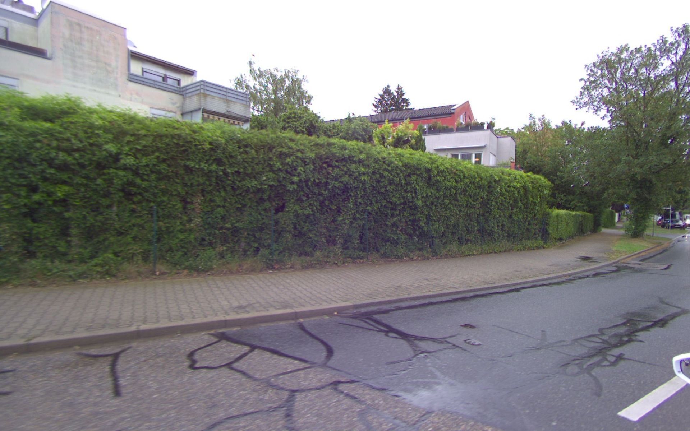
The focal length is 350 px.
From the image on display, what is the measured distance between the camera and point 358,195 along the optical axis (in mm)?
9470

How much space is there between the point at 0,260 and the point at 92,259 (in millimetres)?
1194

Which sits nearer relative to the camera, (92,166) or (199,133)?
(92,166)

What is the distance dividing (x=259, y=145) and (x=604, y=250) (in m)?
15.1

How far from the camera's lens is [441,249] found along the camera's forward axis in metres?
11.4

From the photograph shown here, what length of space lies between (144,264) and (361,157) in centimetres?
545

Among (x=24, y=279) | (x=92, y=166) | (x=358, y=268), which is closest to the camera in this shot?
(x=24, y=279)

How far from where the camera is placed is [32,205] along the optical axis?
608 centimetres

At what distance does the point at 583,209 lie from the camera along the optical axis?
27.1 m

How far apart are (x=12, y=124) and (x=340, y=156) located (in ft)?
20.0

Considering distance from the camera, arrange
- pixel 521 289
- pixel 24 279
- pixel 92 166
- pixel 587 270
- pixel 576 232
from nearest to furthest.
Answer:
pixel 24 279 < pixel 92 166 < pixel 587 270 < pixel 521 289 < pixel 576 232

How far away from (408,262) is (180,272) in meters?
5.73

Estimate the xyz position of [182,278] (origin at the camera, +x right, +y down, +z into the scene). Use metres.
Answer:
(-3.10, 1.09, 6.64)

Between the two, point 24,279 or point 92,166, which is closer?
point 24,279

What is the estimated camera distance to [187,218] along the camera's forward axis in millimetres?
7475

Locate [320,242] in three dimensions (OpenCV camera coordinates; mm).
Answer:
(-709, 618, 9155)

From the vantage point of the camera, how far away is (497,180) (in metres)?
13.3

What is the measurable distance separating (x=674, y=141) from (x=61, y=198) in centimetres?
3173

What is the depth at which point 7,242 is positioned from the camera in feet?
19.7

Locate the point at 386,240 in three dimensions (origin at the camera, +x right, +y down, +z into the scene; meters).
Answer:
(1.13, 0.63, 10.42)

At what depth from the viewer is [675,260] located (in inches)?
510

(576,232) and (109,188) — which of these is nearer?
(109,188)

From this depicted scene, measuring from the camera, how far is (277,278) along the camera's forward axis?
22.9ft
